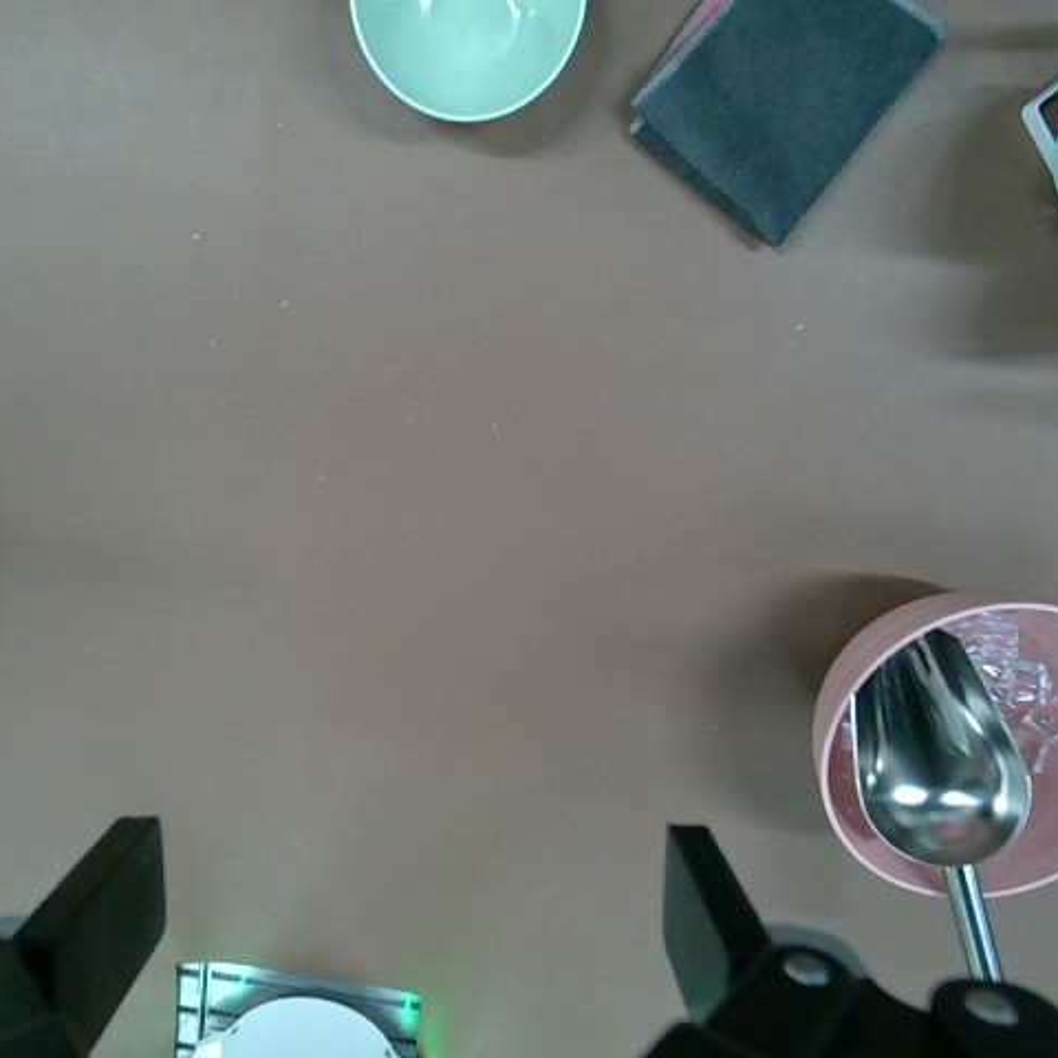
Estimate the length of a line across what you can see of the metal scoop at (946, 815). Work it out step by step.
Real size: about 9.0 cm
Edge pixels: (890, 844), (1028, 774)
Size in pixels = sqrt((1028 - 890)^2 + (844 - 774)^2) = 155 px
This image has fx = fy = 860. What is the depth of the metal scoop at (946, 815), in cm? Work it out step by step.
Distance from the camera = focal length * real size / size in pixels = 860 * 9.0 / 155 = 49.9 cm
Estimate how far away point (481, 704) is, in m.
0.606
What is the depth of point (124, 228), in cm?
52.0
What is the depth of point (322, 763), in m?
0.625
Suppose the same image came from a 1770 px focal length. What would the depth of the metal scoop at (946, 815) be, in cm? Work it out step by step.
Distance from the camera = focal length * real size / size in pixels = 1770 * 9.0 / 155 = 102.8 cm
